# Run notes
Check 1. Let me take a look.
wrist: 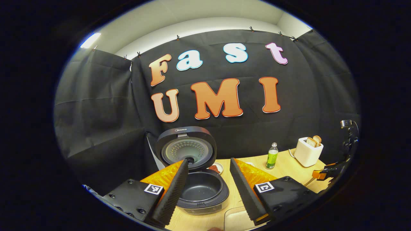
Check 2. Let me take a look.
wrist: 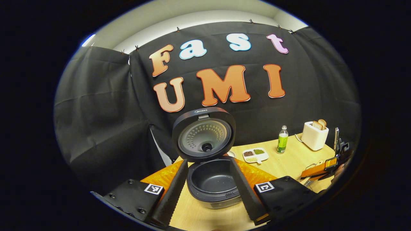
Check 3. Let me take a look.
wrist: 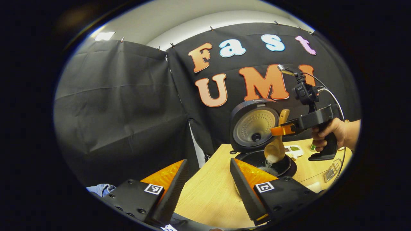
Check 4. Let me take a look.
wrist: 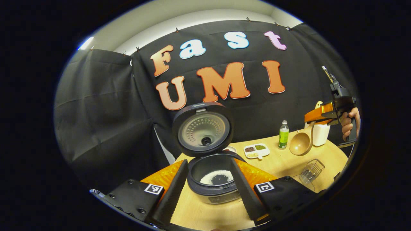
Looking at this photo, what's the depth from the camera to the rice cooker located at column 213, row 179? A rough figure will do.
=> 37 cm
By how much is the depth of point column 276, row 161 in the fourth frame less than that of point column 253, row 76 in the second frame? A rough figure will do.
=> 23 cm
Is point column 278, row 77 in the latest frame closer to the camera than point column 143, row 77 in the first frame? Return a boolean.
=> true
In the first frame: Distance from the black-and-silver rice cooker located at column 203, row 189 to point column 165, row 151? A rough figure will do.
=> 29 cm
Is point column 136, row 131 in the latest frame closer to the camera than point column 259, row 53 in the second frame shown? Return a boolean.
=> false
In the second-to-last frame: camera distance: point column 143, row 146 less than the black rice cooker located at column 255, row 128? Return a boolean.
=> false
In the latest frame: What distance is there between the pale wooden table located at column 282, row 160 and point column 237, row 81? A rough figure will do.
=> 66 cm
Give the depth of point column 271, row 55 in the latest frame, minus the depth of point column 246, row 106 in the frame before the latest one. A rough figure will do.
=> 22 cm
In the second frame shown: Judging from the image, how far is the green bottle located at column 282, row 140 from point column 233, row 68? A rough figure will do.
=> 64 cm
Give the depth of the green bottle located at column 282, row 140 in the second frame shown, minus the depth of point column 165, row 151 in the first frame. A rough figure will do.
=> 11 cm
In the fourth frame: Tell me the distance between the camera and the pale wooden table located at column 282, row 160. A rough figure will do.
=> 39 cm
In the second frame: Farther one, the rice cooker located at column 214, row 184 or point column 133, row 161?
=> point column 133, row 161
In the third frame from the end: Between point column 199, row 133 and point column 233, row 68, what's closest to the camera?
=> point column 199, row 133
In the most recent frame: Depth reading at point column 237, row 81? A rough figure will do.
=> 68 cm
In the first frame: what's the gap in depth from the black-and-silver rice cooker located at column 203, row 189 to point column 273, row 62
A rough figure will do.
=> 18 cm
